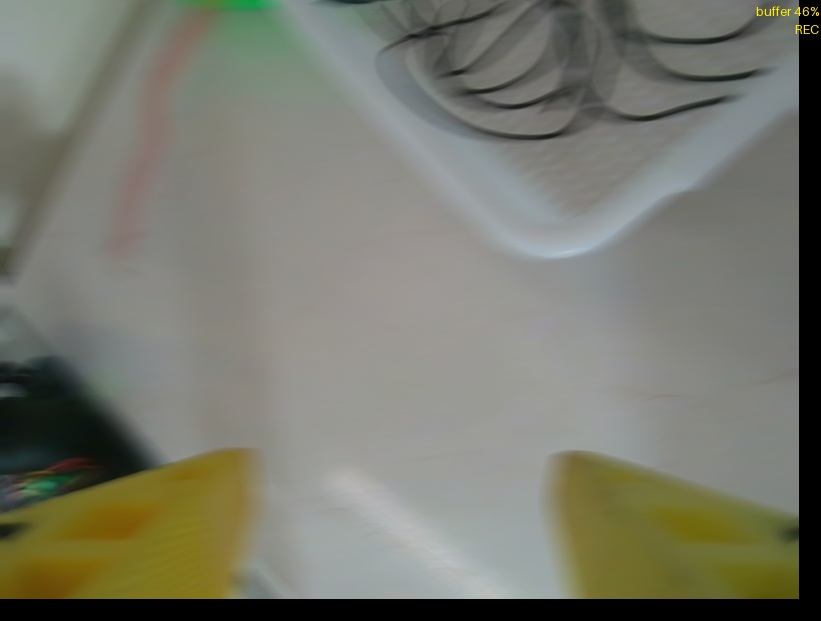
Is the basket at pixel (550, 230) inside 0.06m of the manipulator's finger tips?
No.
